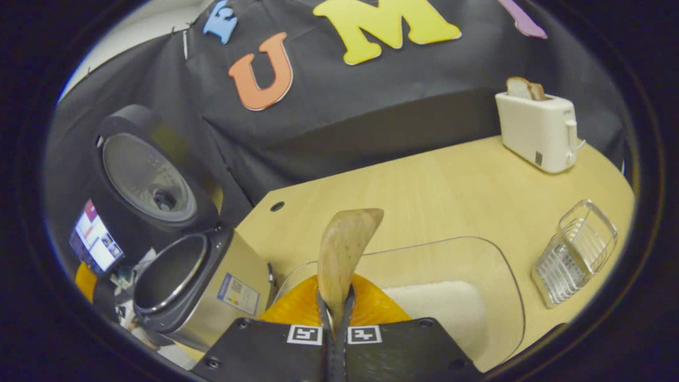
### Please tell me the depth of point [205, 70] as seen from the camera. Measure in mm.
~695 mm

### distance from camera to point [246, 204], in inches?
~41 in

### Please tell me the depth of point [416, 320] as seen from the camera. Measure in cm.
~7 cm

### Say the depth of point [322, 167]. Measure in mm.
~784 mm

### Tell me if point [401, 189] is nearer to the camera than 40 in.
yes

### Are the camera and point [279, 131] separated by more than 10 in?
yes

